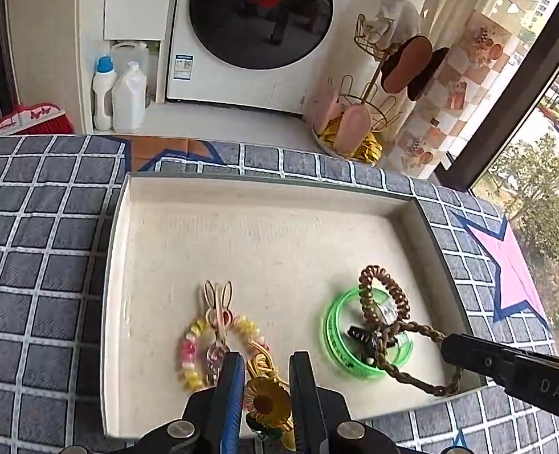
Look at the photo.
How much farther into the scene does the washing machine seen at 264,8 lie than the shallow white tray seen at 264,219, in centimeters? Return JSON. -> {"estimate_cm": 73.4}
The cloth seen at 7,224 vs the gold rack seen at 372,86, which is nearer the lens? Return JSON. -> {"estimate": "cloth"}
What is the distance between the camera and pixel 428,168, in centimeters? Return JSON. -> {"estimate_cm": 111.4}
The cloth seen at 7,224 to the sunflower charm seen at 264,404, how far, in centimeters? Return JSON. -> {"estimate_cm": 28.9}
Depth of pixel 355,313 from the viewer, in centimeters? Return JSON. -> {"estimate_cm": 28.6}
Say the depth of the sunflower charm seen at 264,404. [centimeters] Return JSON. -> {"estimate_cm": 11.8}
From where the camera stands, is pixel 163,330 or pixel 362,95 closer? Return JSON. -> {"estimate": "pixel 163,330"}
